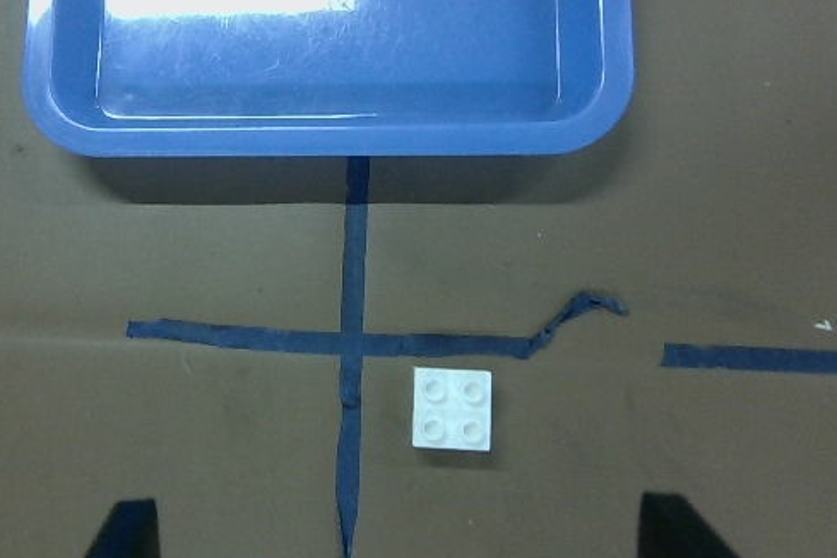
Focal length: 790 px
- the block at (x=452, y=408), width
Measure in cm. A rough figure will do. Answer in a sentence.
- The width of the block at (x=452, y=408) is 3 cm.
